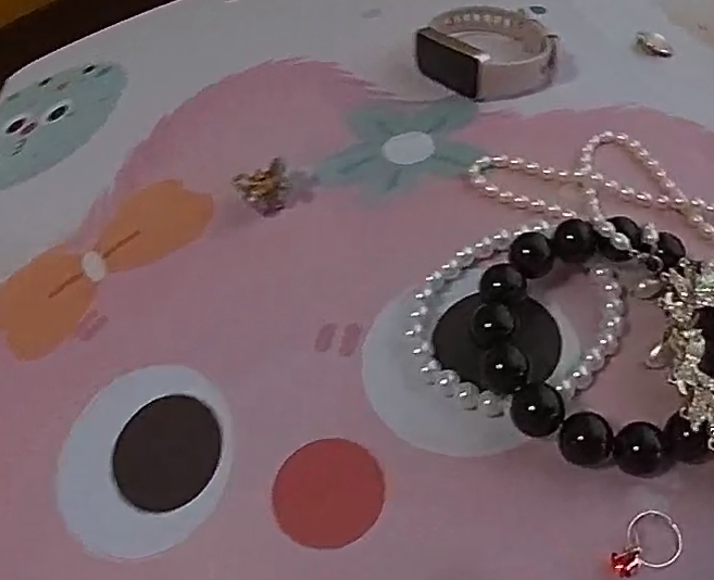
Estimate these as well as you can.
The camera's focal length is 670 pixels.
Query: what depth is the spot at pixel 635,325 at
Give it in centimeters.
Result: 20.4 centimeters
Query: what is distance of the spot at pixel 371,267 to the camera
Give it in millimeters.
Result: 239 millimeters
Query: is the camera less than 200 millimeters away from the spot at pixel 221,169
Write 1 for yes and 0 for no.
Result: 0
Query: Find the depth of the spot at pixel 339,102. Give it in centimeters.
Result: 30.8 centimeters
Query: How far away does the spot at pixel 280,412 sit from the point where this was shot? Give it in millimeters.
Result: 208 millimeters
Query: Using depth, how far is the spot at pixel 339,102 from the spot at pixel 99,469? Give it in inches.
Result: 7.5 inches
